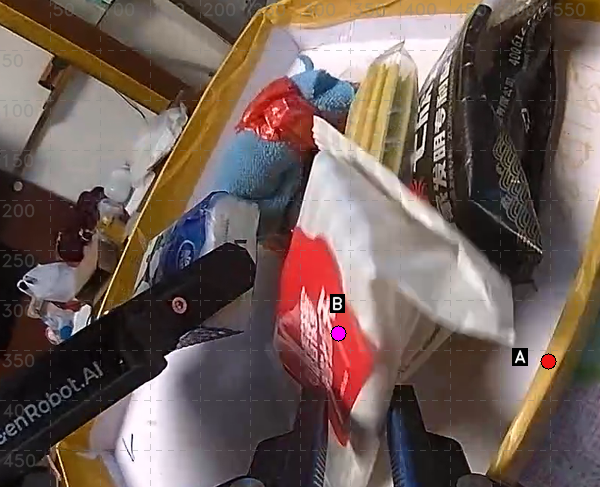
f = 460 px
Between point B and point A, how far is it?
5.0 cm
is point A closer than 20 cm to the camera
yep
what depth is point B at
11.0 cm
